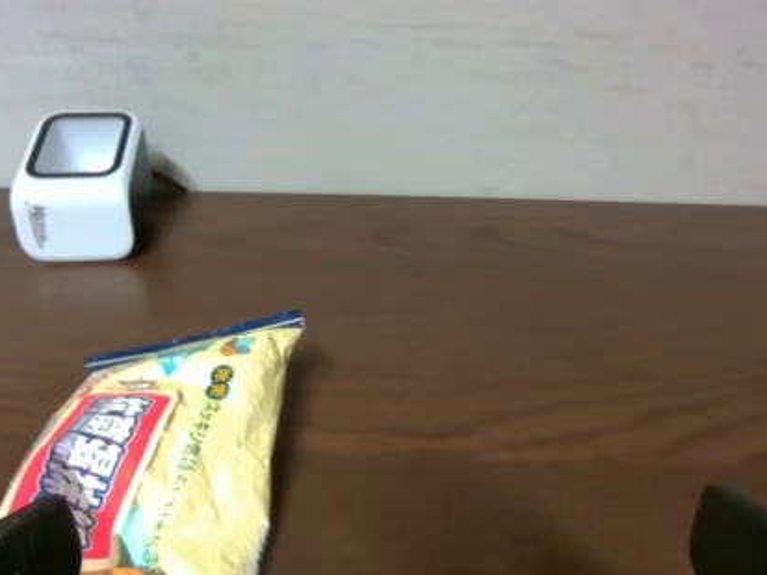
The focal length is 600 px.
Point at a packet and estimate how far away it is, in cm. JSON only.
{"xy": [151, 451], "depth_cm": 24.7}
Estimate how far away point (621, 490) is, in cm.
29.0
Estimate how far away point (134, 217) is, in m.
0.472
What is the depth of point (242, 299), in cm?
42.8
